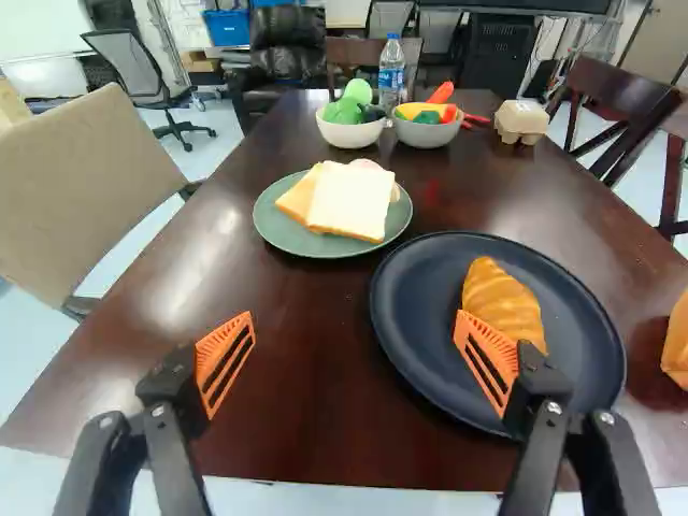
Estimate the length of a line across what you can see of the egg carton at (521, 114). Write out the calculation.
Real size ≈ 10.3 cm
Opposite edges: (521, 99), (521, 142)
Size in the image = 142 - 99 = 43 px
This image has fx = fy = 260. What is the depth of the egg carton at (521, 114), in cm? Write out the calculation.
Depth = focal length × real size / size in the image = 260 × 10.3 / 43 = 62.3 cm
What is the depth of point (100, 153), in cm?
50.8
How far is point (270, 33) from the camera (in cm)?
214.5
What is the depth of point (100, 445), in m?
0.091
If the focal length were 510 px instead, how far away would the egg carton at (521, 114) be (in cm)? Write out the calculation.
Depth = focal length × real size / size in the image = 510 × 10.3 / 43 = 122.2 cm
